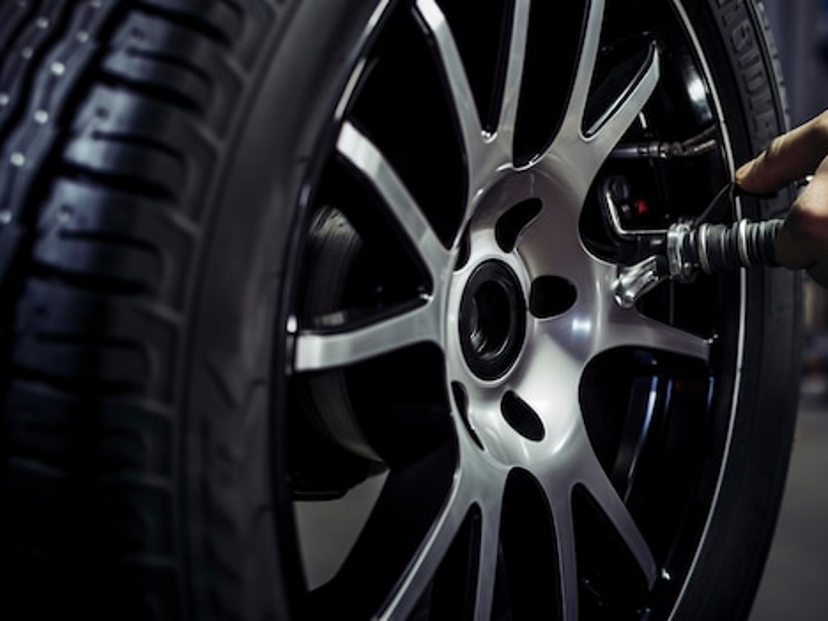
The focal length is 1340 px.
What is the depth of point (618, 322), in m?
0.929
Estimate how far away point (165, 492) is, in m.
0.631
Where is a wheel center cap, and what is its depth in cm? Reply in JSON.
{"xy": [492, 319], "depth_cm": 88.2}
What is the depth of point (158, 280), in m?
0.626
